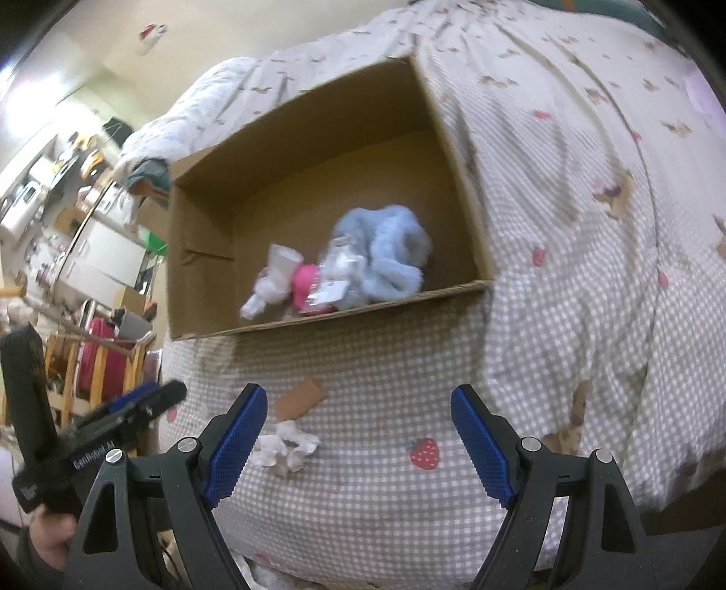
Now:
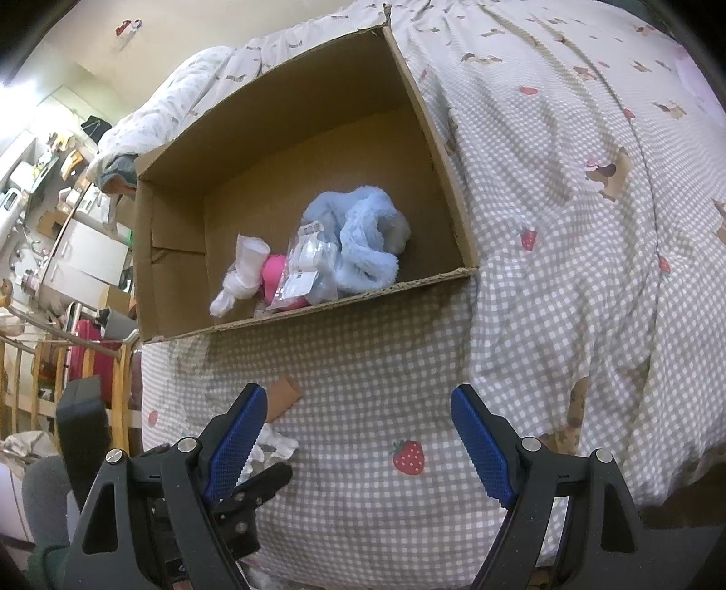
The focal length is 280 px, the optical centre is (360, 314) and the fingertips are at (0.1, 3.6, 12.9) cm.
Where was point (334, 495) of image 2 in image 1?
[352, 489]
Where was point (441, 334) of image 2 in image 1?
[458, 340]
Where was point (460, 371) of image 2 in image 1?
[474, 374]
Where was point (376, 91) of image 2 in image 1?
[402, 115]
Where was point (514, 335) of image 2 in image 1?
[523, 342]
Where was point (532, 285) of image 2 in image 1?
[541, 297]
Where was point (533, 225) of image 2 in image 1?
[543, 243]
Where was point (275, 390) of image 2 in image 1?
[300, 390]
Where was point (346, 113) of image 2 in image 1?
[373, 134]
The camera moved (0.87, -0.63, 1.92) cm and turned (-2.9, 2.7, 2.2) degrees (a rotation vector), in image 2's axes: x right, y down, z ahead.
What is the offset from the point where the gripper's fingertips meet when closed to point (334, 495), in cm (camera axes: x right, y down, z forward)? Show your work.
Same point in image 1: (352, 489)
Lens distortion: too large to triangulate
Estimated depth: about 16.9 cm
Right of the camera: about -1.9 cm
Down from the camera: about 12.9 cm
Offset = (right, down, depth) - fingertips = (-1.9, 12.9, 16.9) - (0.1, 3.6, 12.9) = (-2.0, 9.3, 4.0) cm
Between the fingers? no
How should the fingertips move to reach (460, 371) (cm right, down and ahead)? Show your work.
Same point in image 1: (474, 374)
Lens distortion: small
Corrected for the turn = (474, 374) rotated by (2.9, -2.7, -2.2) degrees = (460, 354)
Shift in y = 354 - 371 = -17 px
Pixels from centre = 354 - 314 = 40 px
Depth = (focal length * move down - pixels from centre * move ahead) / shift = (280 * (-0.63) - 40 * 1.92) / (-17) = (-176.4 - 76.8) / (-17) = -253.2 / (-17) = 14.9 cm
Right of the camera: about 5.7 cm
Down from the camera: about 3.2 cm
Offset = (right, down, depth) - fingertips = (5.7, 3.2, 14.9) - (0.1, 3.6, 12.9) = (5.6, -0.4, 2.0) cm
Between the fingers? no
